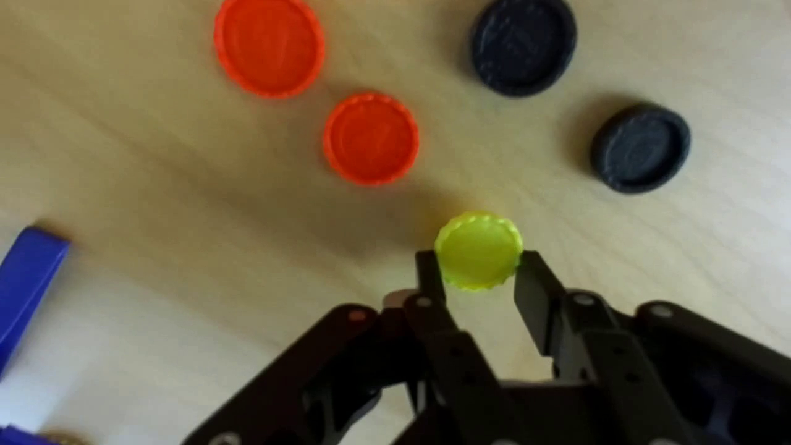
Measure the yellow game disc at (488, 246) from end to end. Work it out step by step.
True span ≈ 3.0 cm
Edges: (439, 262), (521, 237)
Span in the image = √((521 − 439)² + (262 − 237)²) = 86 px
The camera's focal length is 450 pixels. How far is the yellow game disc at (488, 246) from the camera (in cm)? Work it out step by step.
Distance from the camera = focal length × true span / span in the image = 450 × 3.0 / 86 = 15.7 cm
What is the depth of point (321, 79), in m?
0.145
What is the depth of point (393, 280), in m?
0.188
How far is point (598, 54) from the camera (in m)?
0.143
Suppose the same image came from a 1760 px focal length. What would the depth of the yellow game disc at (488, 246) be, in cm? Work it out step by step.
Distance from the camera = focal length × true span / span in the image = 1760 × 3.0 / 86 = 61.4 cm
